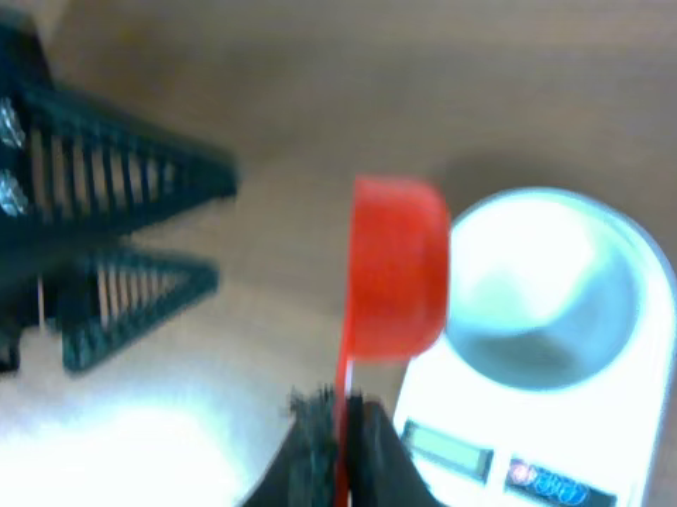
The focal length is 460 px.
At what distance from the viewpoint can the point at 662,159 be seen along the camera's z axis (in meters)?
0.328

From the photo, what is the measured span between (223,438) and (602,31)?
483mm

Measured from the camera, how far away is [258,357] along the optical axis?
42.3cm

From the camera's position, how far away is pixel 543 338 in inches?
11.40

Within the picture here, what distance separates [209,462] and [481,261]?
300 millimetres

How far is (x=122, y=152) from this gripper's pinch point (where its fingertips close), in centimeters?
10.3

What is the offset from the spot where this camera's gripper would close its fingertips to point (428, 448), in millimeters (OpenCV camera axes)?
(61, 104, 227)

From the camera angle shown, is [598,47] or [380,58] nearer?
[598,47]

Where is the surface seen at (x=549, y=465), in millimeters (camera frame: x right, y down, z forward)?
(135, 136, 287)

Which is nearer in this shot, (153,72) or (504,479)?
(504,479)

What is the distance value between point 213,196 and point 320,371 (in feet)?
0.915

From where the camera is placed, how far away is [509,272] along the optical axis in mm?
308

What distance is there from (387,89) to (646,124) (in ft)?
0.742

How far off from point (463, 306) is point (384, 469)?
10.07 inches

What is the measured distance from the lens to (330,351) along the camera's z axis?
39.4 cm

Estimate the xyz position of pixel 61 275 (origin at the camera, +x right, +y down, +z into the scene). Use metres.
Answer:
(-0.127, 0.010, 0.213)

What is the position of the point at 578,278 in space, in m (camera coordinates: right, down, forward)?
(0.155, 0.016, 0.290)

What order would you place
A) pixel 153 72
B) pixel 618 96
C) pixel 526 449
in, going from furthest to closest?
pixel 153 72, pixel 618 96, pixel 526 449

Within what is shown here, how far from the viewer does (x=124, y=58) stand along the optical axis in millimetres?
656

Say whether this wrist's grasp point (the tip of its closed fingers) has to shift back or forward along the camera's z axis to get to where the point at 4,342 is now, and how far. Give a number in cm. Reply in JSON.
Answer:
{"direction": "forward", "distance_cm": 5.7}

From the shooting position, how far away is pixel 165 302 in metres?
0.223

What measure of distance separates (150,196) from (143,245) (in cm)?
43.2

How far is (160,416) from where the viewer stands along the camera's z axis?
0.451 m

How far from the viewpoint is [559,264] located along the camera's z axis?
29.7cm

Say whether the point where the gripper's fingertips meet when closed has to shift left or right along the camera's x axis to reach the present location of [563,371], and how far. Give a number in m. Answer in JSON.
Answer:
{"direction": "right", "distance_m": 0.134}

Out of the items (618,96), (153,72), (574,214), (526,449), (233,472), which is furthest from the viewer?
(153,72)
